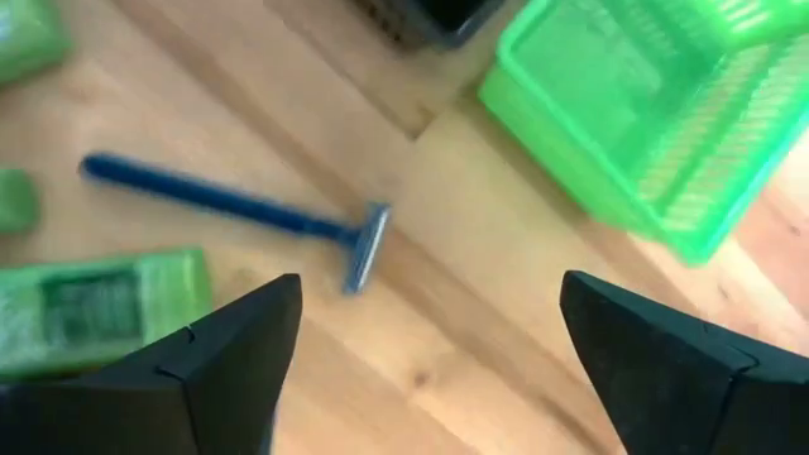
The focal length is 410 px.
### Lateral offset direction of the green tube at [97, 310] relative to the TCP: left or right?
For the green tube at [97, 310], it's left.

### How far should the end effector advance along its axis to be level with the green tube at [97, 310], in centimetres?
About 2.2 cm.

